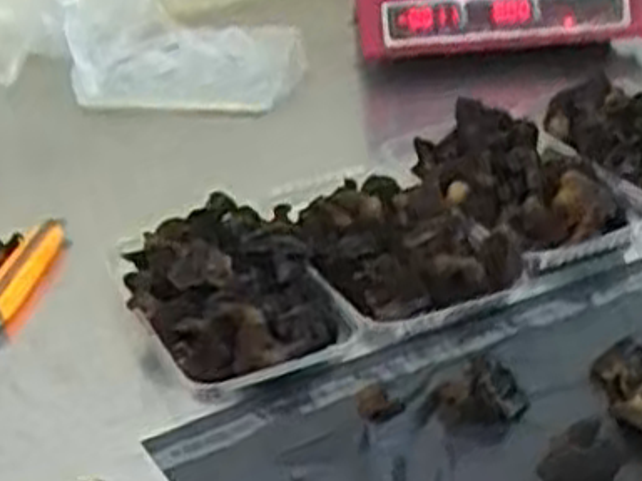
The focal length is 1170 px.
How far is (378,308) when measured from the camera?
79.2cm

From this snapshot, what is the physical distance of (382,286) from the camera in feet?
2.631

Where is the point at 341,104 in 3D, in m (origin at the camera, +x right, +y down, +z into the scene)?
(0.023, -0.149, 1.289)

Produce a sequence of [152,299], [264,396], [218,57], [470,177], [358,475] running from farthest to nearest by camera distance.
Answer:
1. [218,57]
2. [470,177]
3. [152,299]
4. [264,396]
5. [358,475]

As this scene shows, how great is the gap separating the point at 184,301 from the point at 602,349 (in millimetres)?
284

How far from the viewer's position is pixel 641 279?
2.707ft

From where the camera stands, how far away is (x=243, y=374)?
0.739 metres

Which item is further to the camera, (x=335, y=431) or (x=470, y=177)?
(x=470, y=177)

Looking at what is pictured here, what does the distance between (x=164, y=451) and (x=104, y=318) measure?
6.62 inches

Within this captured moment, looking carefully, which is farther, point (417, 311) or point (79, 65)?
point (79, 65)

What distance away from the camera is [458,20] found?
1200 mm

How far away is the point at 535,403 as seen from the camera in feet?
2.291

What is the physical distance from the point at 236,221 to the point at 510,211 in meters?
0.208

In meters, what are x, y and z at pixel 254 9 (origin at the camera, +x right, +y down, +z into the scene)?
(-0.085, -0.299, 1.530)

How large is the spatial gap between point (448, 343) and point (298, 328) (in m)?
0.101

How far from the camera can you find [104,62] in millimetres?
1335

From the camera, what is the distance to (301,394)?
0.740 m

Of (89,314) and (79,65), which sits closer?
(89,314)

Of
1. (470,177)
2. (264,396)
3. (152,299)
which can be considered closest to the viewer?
(264,396)

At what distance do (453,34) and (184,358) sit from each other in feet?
1.810

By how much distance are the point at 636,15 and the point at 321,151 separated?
375 mm

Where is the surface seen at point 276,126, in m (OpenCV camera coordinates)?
(-0.047, -0.122, 1.257)

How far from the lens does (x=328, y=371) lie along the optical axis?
2.473 ft
